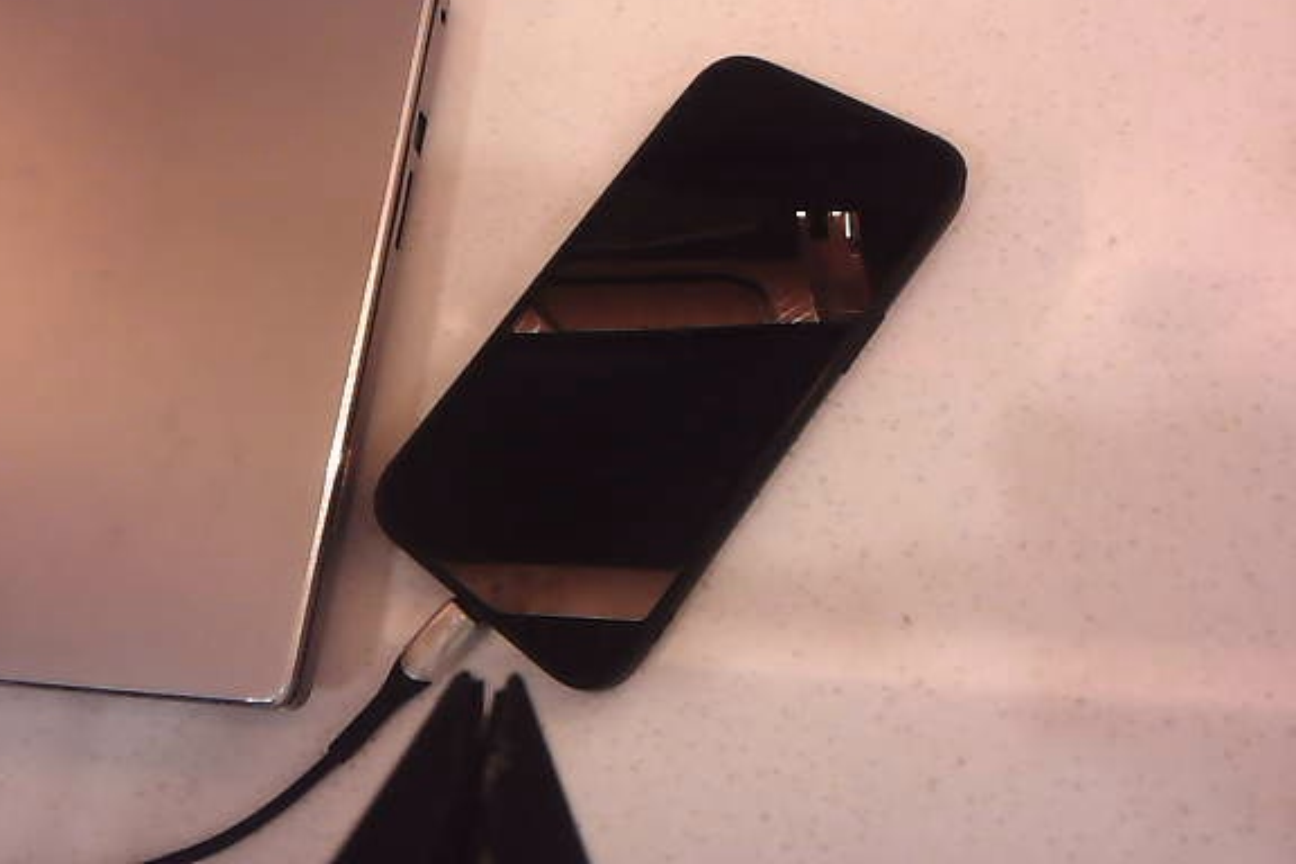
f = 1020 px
(1) how wide the phone is? In centimeters, please. Answer in a sentence.
Solution: The estimated width of the phone is 8.1cm.
(2) Where along the depth axis is the phone, counting from the camera? In centimeters, please. Answer in a sentence.
Solution: By my estimate, the phone is 25.5cm from the camera.
(3) I'm curious how long the phone is. In centimeters, please. Answer in a sentence.
Solution: The estimated length of the phone is 16.4cm.
